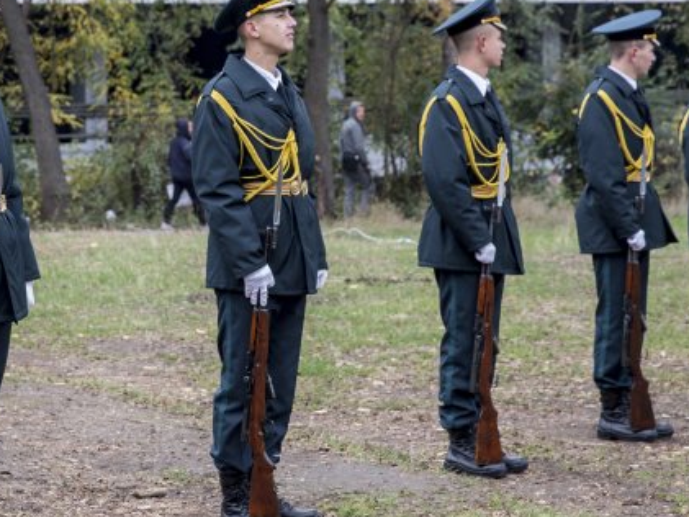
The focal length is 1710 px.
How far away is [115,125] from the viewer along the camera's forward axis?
2788cm

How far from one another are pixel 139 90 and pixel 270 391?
875 inches

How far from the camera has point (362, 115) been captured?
1044 inches

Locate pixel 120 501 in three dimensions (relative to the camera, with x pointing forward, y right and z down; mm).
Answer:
(7506, -983, 1065)

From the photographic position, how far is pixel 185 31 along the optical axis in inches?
1093

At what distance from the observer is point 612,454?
8.62 metres

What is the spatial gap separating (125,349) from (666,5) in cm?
1984

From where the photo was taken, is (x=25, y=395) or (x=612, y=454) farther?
(x=25, y=395)

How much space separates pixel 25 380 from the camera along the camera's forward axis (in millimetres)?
10878

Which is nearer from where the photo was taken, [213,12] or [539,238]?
[539,238]

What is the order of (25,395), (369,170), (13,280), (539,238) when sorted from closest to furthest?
(13,280) → (25,395) → (539,238) → (369,170)

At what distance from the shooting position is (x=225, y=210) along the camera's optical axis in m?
6.64

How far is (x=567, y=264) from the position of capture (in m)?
17.7

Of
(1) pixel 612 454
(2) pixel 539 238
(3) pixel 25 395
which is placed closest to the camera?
(1) pixel 612 454

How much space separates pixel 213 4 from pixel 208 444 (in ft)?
61.5

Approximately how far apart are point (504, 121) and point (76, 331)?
5930 millimetres

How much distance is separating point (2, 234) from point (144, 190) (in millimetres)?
20914

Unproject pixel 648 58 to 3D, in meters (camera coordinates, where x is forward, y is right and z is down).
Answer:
(8.94, 1.59, -1.05)

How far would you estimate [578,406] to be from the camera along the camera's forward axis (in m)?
10.2

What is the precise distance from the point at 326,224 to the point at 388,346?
415 inches

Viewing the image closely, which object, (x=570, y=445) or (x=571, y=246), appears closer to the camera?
(x=570, y=445)

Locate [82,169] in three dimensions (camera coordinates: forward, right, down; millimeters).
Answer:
(27586, -4208, -1433)

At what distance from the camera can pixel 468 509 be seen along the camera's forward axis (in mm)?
7295
